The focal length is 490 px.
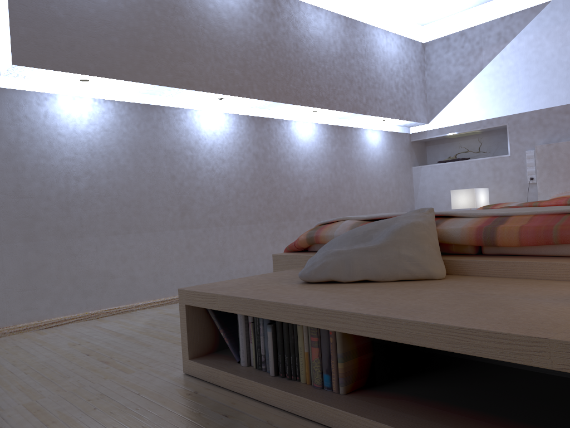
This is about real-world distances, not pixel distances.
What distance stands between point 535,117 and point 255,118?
8.12 ft

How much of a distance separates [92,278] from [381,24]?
340cm

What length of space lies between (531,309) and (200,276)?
102 inches

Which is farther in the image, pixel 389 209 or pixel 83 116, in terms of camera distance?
pixel 389 209

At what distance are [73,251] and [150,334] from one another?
799 mm

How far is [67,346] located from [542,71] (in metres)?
4.21

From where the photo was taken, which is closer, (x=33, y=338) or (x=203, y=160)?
(x=33, y=338)

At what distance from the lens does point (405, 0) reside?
4427 mm

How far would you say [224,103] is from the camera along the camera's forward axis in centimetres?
360

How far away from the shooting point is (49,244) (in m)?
2.76

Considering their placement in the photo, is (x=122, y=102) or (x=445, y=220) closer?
(x=445, y=220)

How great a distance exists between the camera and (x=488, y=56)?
181 inches

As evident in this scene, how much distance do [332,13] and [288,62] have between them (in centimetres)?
74

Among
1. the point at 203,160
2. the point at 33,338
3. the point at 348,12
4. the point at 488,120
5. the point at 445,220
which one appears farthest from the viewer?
the point at 488,120

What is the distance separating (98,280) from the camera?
2931 mm

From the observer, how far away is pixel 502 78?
4.52 metres

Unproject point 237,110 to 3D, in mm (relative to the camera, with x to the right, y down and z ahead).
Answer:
(-356, -772, 3690)

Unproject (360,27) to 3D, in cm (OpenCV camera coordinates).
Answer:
(67, -166, 438)

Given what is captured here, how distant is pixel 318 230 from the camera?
2.28m

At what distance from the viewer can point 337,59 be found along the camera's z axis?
4.15m

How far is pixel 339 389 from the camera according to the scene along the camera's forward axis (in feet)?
4.36

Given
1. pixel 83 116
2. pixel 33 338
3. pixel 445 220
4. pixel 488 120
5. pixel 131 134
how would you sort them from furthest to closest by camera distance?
pixel 488 120 → pixel 131 134 → pixel 83 116 → pixel 33 338 → pixel 445 220

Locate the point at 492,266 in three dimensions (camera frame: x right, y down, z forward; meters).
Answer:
(0.66, 0.17, 1.58)
